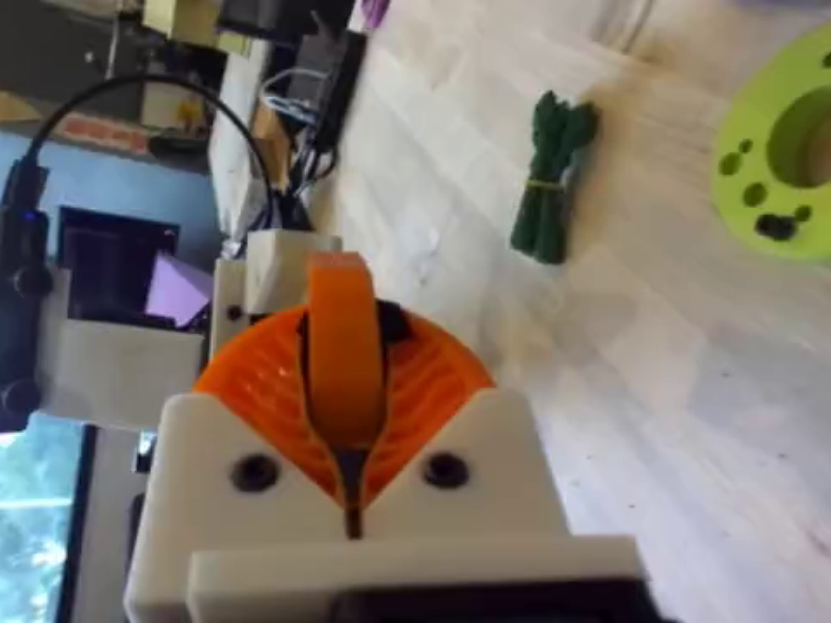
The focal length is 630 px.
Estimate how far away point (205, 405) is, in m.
0.155
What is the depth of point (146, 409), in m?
0.359
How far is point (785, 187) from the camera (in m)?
0.240
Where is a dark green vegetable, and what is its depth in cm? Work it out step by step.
Position in the image: (549, 170)
Edges: (531, 257), (569, 104)
Size in the image = √((569 - 531)² + (257 - 104)²) = 158 px
Actual size ≈ 9.4 cm
Depth = focal length × actual size / size in the image = 630 × 9.4 / 158 = 37.5 cm
